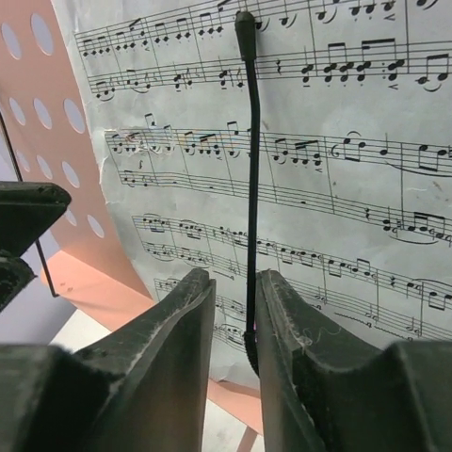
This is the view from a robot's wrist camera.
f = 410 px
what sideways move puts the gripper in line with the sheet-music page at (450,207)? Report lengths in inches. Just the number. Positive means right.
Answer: +2.3
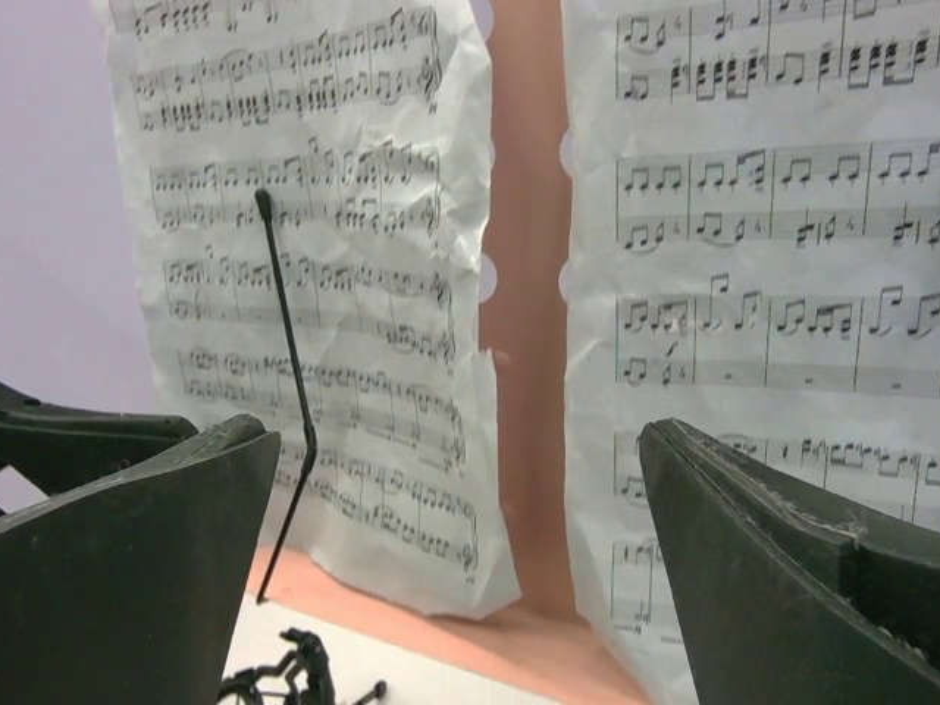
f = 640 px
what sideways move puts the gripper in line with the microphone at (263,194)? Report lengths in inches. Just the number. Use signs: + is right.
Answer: -3.2
